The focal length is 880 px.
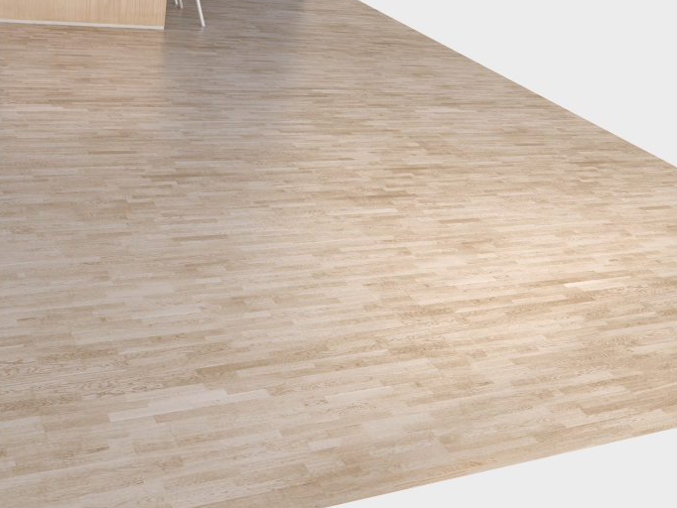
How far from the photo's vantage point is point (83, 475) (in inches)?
75.2

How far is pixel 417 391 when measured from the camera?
2398 millimetres

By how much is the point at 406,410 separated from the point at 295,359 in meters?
0.34

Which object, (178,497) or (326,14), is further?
(326,14)

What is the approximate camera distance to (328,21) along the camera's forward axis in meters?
6.44

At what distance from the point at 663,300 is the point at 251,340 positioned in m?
1.55

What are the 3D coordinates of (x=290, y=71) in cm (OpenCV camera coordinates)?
(-28, -105, 504)

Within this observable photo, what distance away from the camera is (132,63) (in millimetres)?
4700

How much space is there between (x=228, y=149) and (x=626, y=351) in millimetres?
1867

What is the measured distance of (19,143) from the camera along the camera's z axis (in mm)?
3473

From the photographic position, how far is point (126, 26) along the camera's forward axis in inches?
210

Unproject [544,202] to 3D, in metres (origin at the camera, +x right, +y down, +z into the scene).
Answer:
(0.89, -0.22, 3.82)

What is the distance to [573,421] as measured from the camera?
240 centimetres

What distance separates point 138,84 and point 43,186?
1363 mm

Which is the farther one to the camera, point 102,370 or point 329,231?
point 329,231

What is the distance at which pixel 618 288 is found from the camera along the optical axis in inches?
125

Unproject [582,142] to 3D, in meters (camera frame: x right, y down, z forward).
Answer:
(1.31, -0.60, 4.72)

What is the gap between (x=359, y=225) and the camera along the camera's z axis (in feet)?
10.8

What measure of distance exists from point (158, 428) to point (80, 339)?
1.36 feet

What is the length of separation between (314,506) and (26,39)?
3.71 m

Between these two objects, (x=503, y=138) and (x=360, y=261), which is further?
(x=503, y=138)

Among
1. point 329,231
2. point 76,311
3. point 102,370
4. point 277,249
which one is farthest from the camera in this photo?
point 329,231

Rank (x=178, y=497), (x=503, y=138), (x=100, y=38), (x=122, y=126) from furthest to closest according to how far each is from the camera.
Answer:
(x=100, y=38) > (x=503, y=138) > (x=122, y=126) > (x=178, y=497)
